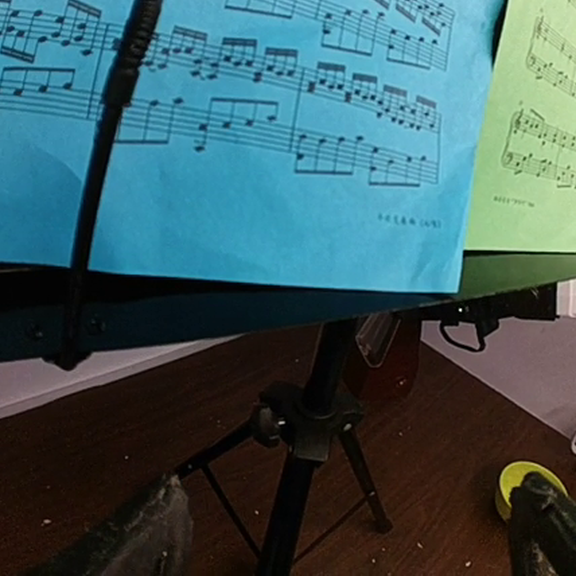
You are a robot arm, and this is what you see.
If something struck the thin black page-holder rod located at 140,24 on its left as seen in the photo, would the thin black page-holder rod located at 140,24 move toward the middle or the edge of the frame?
The middle.
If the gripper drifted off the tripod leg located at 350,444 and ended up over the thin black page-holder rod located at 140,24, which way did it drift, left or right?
Left.
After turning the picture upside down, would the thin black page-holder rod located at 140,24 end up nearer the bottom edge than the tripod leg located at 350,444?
Yes.
